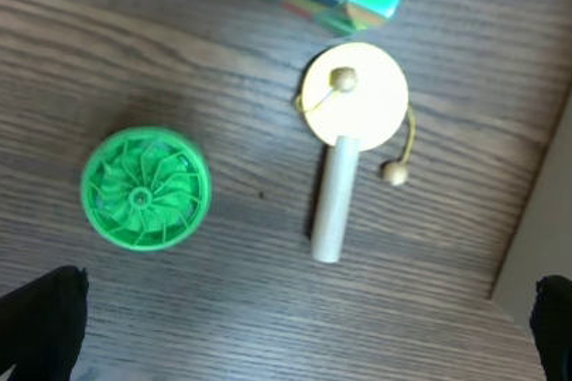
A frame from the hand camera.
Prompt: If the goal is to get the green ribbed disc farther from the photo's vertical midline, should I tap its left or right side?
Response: right

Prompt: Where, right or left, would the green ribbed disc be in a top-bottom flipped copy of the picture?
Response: left

